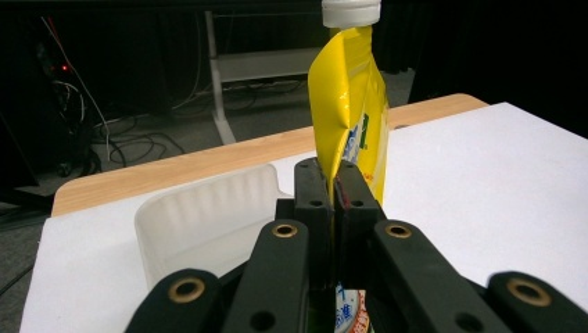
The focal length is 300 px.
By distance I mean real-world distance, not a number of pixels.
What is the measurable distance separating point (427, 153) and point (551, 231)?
17.4 centimetres

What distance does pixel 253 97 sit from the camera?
189.0cm

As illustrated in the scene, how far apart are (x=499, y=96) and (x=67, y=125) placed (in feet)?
5.739

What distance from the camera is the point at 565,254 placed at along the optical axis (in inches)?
12.65

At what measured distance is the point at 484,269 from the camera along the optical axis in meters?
0.303

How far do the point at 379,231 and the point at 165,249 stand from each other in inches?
9.09

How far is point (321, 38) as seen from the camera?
1.678 meters

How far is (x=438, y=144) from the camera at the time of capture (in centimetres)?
47.5

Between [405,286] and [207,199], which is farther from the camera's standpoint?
[207,199]

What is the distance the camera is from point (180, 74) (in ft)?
5.338

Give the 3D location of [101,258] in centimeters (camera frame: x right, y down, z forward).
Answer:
(-19.2, 9.2, 29.9)

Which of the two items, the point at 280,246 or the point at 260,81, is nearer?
the point at 280,246

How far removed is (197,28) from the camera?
1525mm

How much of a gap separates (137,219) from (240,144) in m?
0.275

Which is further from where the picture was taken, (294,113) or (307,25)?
(294,113)

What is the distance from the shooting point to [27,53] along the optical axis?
1.110m

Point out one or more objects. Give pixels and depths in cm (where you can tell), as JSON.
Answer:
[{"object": "tray", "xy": [201, 219], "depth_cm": 27.4}, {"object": "pouch", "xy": [354, 110]}]

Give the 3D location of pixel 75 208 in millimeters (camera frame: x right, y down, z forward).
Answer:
(-271, 52, 370)
